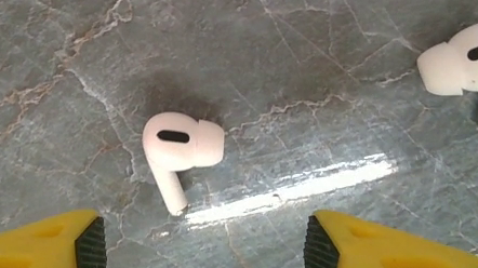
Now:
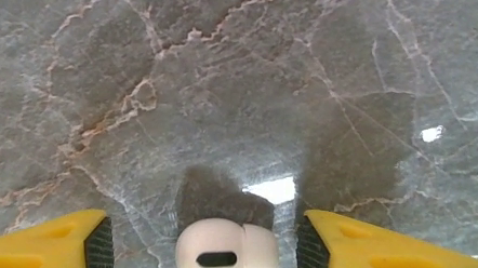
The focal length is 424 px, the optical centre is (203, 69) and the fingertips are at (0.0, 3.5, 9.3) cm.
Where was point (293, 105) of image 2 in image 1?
[237, 19]
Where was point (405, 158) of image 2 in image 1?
[324, 66]
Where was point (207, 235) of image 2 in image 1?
[167, 120]
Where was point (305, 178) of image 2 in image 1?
[247, 82]
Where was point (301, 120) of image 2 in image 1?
[243, 32]
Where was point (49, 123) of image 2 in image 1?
[48, 32]
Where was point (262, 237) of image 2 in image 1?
[211, 127]
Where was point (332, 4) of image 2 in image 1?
out of view
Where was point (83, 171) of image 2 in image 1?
[73, 73]
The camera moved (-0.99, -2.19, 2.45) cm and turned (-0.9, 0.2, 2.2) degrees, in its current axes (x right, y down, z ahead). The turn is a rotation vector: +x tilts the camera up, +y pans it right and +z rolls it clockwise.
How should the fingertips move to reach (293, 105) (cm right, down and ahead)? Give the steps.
Match in image 1: (237, 19)
Lens distortion: small
With the camera's turn undone = (237, 19) rotated by (0.9, -0.2, -2.2) degrees = (234, 11)
Parallax in y = 11 − 105 = -94 px
Pixels from centre = 11 − 69 = -58 px
Depth = (focal length × move down − pixels from centre × move ahead) / parallax = (424 × (-2.19) − (-58) × 2.45) / (-94) = (-928.56 − (-142.1)) / (-94) = -786.46 / (-94) = 8.4 cm
Right of the camera = (x − centre x) × depth / focal length = (293 − 203) × 8.4 / 424 = 1.8 cm
Down from the camera = (y − centre y) × depth / focal length = (105 − 69) × 8.4 / 424 = 0.7 cm
From the fingertips = (right, down, depth) − fingertips = (1.8, 0.7, 8.4) − (0.0, 3.5, 9.3) = (1.8, -2.8, -0.9) cm
Between the fingers? no
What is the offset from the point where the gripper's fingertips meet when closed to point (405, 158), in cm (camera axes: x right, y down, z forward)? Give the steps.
Match in image 1: (324, 66)
Lens distortion: small
With the camera's turn undone = (324, 66) rotated by (0.9, -0.2, -2.2) degrees = (322, 55)
Parallax in y = 55 − 158 = -103 px
Pixels from centre = 55 − 69 = -14 px
Depth = (focal length × move down − pixels from centre × move ahead) / parallax = (424 × (-2.19) − (-14) × 2.45) / (-103) = (-928.56 − (-34.3)) / (-103) = -894.26 / (-103) = 8.7 cm
Right of the camera = (x − centre x) × depth / focal length = (405 − 203) × 8.7 / 424 = 4.1 cm
Down from the camera = (y − centre y) × depth / focal length = (158 − 69) × 8.7 / 424 = 1.8 cm
From the fingertips = (right, down, depth) − fingertips = (4.1, 1.8, 8.7) − (0.0, 3.5, 9.3) = (4.1, -1.7, -0.6) cm
Between the fingers? maybe
